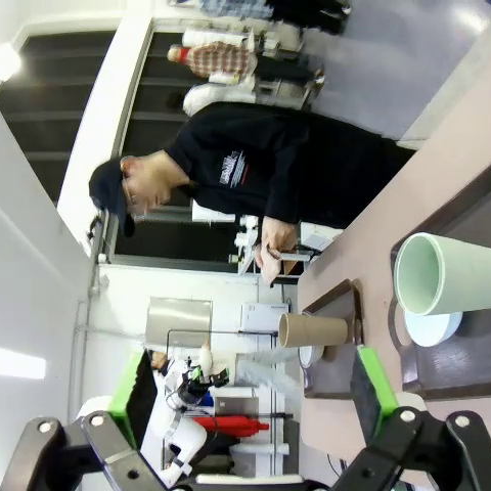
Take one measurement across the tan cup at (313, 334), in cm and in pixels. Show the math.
Physical span ≈ 6.8 cm
Edges: (313, 316), (313, 345)
Apparent span = 345 − 316 = 29 px
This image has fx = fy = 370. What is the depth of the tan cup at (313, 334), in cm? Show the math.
Distance from the camera = focal length × physical span ÷ apparent span = 370 × 6.8 ÷ 29 = 86.8 cm
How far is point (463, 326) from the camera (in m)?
0.47
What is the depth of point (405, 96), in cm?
204.6
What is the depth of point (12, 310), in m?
2.12
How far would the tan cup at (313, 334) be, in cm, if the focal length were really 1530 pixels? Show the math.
Distance from the camera = focal length × physical span ÷ apparent span = 1530 × 6.8 ÷ 29 = 358.8 cm
